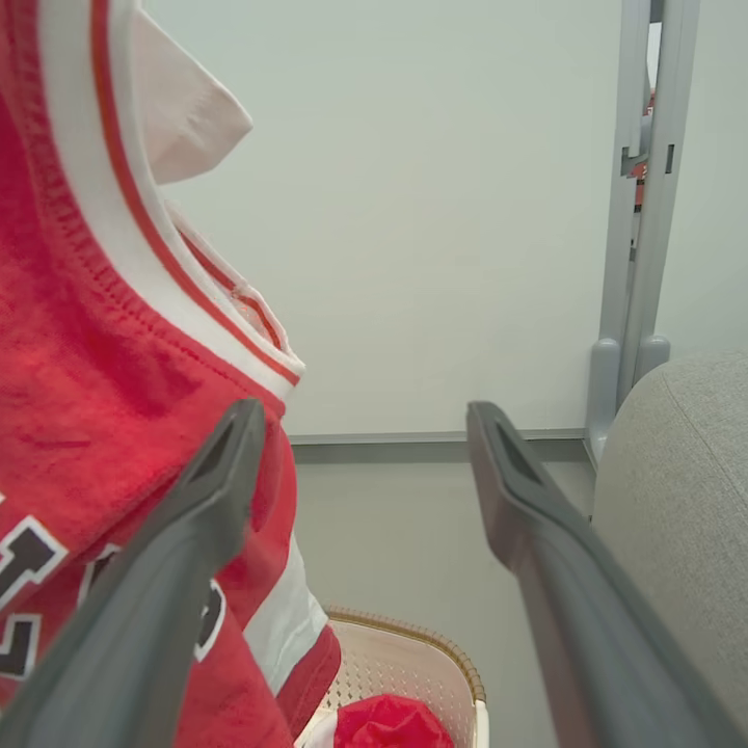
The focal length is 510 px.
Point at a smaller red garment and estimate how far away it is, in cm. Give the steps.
Pixel: (385, 720)
Edges: (337, 720), (438, 720)
Size in pixels = 438 - 337 = 101 px
True size ≈ 9.5 cm
Depth = focal length · true size / size in pixels = 510 · 9.5 / 101 = 48.0 cm
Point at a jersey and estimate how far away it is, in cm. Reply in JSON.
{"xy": [95, 334], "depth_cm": 11.9}
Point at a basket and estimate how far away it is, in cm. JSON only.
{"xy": [400, 661], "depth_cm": 48.0}
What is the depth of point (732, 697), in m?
0.266
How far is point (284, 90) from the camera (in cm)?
66.9
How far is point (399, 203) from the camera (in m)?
0.709
